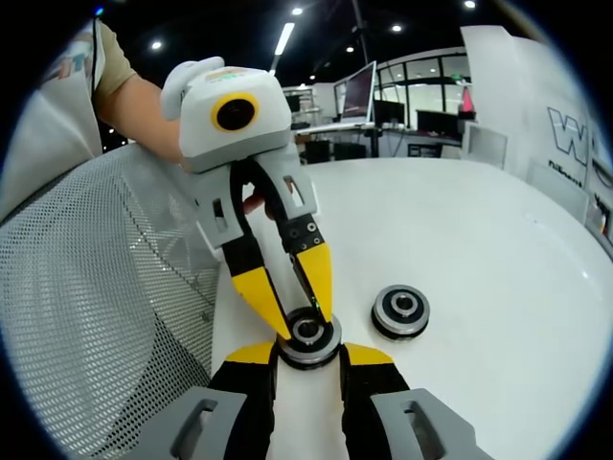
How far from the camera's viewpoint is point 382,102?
5.920 ft

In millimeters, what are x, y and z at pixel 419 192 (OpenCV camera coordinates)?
(212, -99, 341)

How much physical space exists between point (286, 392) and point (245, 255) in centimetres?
9.1

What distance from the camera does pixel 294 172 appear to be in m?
0.14

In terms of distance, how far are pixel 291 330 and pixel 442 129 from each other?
115.59 inches

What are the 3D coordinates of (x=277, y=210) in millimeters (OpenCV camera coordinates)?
(-21, -22, 134)

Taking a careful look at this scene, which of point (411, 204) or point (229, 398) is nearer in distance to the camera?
point (229, 398)

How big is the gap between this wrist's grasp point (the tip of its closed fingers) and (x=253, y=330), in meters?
0.05

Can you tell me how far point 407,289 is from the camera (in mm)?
137

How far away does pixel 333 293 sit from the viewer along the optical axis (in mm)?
168

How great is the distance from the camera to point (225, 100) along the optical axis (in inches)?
3.26

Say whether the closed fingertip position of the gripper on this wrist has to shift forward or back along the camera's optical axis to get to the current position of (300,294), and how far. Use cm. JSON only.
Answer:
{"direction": "forward", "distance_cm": 4.5}

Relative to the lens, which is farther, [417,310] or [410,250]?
[410,250]

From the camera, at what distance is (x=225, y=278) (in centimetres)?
19.5

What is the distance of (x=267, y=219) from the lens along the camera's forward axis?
0.954ft

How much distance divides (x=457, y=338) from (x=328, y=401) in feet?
0.35

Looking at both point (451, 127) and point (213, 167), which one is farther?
point (451, 127)

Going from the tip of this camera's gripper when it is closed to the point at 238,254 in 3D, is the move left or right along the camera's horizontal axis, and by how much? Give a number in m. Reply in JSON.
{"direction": "left", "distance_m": 0.046}

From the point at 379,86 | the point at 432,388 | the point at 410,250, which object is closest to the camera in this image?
the point at 432,388

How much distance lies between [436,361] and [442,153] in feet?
7.02

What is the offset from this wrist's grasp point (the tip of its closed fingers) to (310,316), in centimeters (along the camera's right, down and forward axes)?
(-0.3, -1.3, 0.3)

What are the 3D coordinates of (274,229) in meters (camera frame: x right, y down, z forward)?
(-0.046, -0.018, 0.267)

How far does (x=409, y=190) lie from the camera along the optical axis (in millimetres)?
352

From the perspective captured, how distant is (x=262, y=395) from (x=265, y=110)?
0.468 ft

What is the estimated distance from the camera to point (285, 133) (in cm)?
12.0

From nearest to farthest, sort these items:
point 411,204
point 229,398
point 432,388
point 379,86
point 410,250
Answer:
1. point 229,398
2. point 432,388
3. point 410,250
4. point 411,204
5. point 379,86

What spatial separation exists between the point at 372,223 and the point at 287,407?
0.23m
